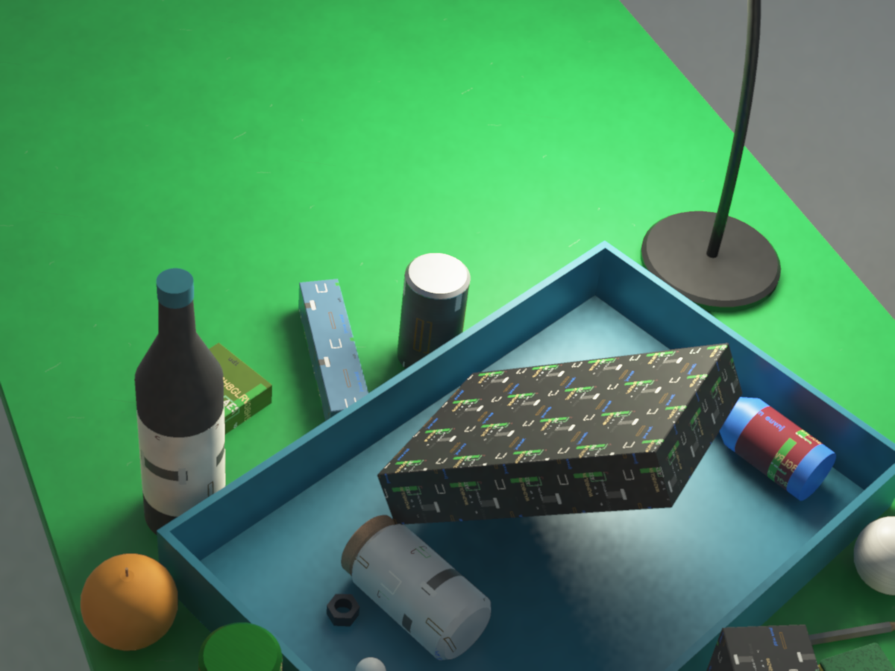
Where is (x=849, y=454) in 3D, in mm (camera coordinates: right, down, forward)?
(401, 119, 1591)

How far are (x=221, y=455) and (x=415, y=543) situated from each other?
192 millimetres

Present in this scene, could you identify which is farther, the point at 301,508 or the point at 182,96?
the point at 182,96

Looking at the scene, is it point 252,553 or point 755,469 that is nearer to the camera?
point 252,553

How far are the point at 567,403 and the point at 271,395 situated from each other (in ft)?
1.078

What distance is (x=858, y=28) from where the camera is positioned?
3872 millimetres

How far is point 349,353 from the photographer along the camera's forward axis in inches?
63.74

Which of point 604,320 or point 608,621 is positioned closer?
point 608,621

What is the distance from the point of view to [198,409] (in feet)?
4.458

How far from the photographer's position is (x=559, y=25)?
2.133 meters

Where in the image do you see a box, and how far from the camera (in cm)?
(330, 346), 162.4 cm

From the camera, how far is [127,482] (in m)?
1.526

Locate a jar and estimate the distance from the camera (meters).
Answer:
(416, 587), 1.389 meters

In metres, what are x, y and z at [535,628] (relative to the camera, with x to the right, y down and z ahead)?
(0.080, 0.266, 1.447)

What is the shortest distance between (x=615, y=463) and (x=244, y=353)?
0.502m

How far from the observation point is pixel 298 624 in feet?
4.683

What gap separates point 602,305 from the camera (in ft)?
5.756

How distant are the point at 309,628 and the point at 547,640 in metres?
0.214

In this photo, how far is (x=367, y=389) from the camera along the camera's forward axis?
5.209 feet
